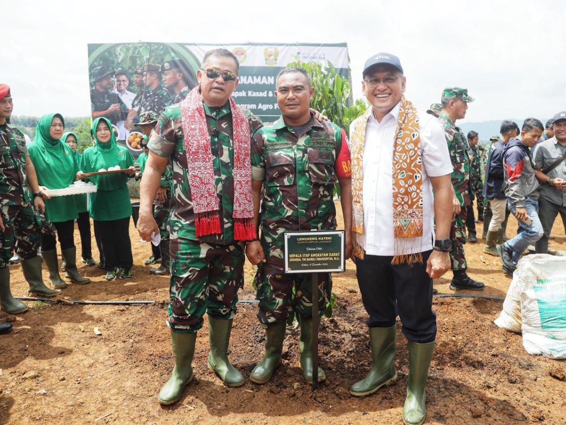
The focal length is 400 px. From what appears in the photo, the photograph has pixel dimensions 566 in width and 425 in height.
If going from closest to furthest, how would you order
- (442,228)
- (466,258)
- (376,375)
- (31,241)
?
(442,228) < (376,375) < (31,241) < (466,258)

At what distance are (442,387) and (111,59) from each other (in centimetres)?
1023

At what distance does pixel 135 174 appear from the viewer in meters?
5.34

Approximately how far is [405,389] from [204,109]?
234 cm

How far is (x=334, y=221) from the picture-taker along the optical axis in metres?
2.87

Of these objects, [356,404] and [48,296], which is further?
[48,296]

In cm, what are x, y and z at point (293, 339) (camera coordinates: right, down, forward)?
(9, 110, 346)

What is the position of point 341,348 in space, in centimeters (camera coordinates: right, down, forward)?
(49, 113, 332)

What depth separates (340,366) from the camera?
10.1ft

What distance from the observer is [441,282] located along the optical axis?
17.2 ft

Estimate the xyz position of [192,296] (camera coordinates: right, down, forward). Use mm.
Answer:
(-585, 547, 2621)

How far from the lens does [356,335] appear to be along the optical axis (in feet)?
11.5

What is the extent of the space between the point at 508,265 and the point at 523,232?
64cm

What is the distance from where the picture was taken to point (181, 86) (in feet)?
33.1

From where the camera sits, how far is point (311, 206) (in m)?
2.67

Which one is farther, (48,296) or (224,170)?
(48,296)

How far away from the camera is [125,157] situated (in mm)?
5637

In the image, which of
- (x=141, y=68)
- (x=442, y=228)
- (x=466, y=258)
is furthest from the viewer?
(x=141, y=68)

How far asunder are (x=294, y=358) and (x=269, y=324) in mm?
558

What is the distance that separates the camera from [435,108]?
6.07m

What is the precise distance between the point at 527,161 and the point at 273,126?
3.75 m

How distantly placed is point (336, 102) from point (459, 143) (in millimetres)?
1431

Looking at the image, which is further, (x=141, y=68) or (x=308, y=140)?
(x=141, y=68)
